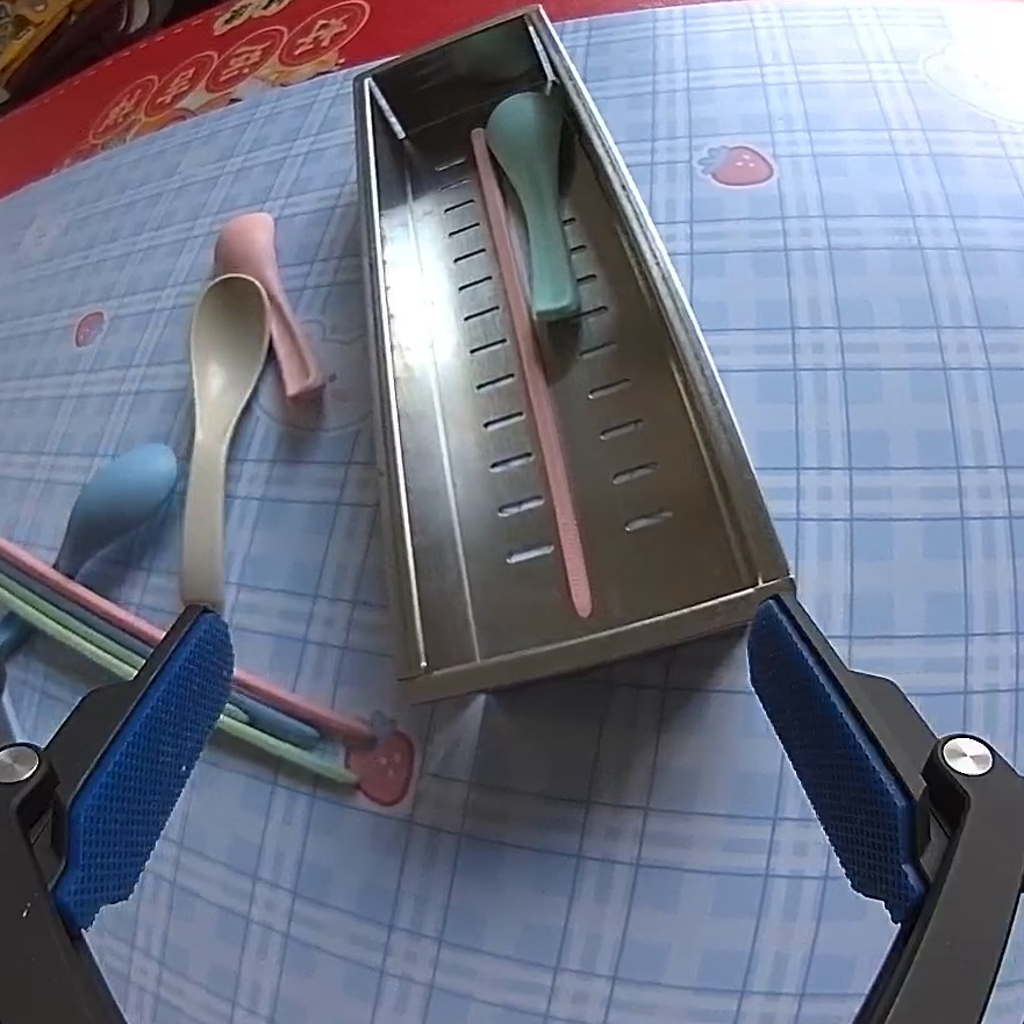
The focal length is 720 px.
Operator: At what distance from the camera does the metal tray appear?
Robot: I'd estimate 19.8 centimetres.
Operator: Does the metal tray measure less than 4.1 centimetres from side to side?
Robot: no
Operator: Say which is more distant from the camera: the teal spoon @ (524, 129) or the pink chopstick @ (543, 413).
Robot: The teal spoon is further away.
